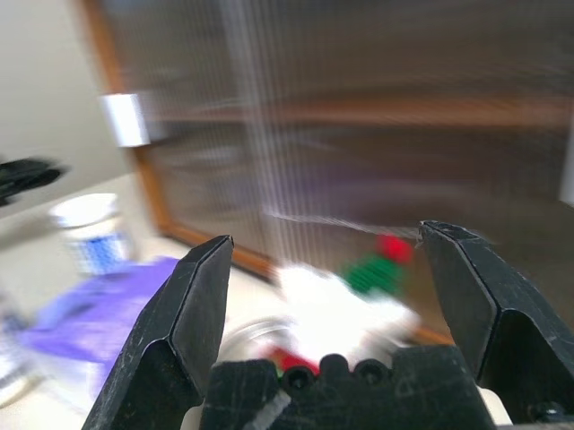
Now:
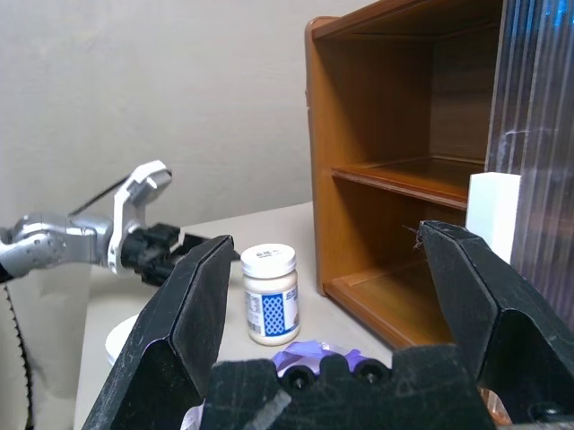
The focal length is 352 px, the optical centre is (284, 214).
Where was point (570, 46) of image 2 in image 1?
out of view
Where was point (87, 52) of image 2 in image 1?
out of view
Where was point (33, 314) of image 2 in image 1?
out of view
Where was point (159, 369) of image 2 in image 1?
on the gripper
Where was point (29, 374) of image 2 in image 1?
out of view
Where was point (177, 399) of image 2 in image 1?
on the gripper
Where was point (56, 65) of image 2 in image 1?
out of view
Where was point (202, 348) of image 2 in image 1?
on the gripper
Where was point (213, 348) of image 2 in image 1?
on the gripper
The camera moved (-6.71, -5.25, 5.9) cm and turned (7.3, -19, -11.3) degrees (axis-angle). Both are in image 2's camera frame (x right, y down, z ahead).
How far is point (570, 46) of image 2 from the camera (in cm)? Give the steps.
Match in image 1: out of view, so can't triangulate
Depth by eye ~ 17.2 cm
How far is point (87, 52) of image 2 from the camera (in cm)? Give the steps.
Match in image 1: out of view, so can't triangulate
Depth by eye ~ 79.6 cm
